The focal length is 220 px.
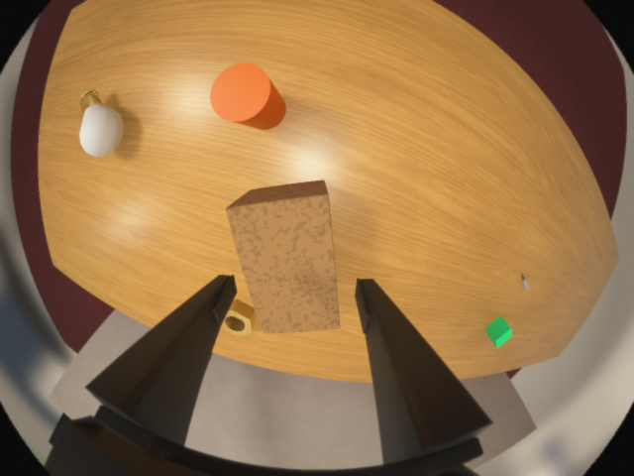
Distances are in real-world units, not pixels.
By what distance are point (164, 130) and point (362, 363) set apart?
387 mm

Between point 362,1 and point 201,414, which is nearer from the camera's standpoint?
point 362,1

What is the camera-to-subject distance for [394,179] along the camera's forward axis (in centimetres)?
18.8

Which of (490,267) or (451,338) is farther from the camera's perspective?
(451,338)

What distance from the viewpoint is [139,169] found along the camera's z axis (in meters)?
0.176

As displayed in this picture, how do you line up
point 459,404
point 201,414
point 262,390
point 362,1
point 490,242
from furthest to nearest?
point 262,390
point 201,414
point 490,242
point 362,1
point 459,404

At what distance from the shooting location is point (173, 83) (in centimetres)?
14.5

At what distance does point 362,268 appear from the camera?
224 millimetres

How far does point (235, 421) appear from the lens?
38.5cm

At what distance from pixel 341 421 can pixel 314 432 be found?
0.087 m

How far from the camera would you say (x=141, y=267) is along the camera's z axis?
0.224 metres

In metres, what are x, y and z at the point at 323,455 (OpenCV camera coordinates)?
(0.016, 0.535, 0.358)

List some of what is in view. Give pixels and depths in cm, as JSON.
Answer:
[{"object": "block", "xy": [498, 331], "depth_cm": 25.4}, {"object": "bulb", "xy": [101, 127], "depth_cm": 11.7}, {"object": "cylinder", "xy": [247, 97], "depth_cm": 10.0}, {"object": "box", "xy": [287, 256], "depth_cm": 14.7}, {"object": "nut", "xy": [236, 323], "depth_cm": 24.5}]

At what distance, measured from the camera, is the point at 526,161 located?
173 mm

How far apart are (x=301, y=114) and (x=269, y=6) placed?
0.121 m

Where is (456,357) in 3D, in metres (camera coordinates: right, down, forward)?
(0.253, 0.217, 0.307)

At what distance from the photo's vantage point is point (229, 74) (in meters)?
0.094

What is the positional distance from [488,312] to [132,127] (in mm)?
538
